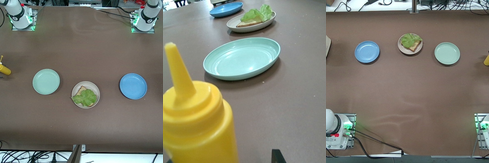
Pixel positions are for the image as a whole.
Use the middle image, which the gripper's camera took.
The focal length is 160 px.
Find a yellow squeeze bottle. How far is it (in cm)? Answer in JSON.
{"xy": [199, 132], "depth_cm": 8.3}
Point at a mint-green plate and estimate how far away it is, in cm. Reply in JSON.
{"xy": [242, 59], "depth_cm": 42.2}
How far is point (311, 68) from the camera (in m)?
0.342
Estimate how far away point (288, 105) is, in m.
0.273
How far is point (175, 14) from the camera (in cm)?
125.2
